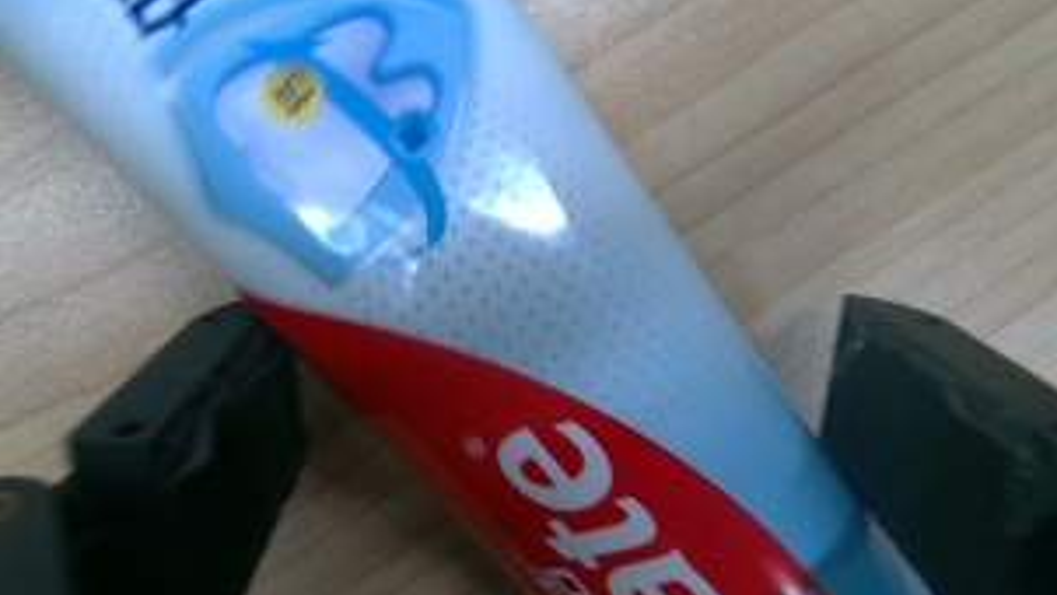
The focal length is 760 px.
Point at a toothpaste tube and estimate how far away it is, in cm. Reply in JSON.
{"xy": [309, 78], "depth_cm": 7.2}
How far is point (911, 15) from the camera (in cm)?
10.4
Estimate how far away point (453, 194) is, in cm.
7.4
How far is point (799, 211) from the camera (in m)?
0.11
